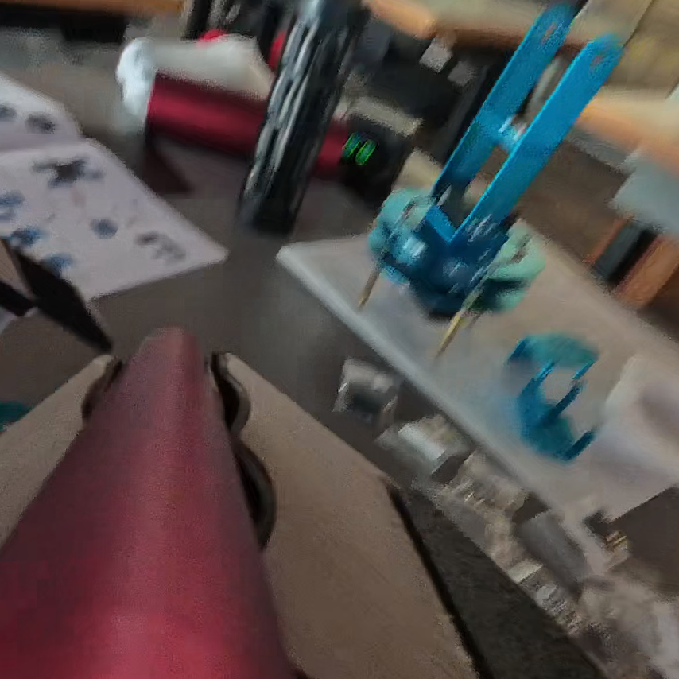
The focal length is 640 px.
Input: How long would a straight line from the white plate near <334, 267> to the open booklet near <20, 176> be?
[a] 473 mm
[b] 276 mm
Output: [b] 276 mm
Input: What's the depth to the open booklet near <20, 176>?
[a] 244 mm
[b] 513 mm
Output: [b] 513 mm
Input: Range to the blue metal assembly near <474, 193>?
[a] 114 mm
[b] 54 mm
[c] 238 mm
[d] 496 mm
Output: [d] 496 mm
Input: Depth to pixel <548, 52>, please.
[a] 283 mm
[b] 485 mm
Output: [b] 485 mm
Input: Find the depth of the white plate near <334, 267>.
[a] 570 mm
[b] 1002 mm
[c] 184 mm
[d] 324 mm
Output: [a] 570 mm
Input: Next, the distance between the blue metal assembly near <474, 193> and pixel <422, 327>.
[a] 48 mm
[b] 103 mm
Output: [b] 103 mm
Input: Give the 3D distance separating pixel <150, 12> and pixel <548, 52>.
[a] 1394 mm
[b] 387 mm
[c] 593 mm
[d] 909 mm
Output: [d] 909 mm
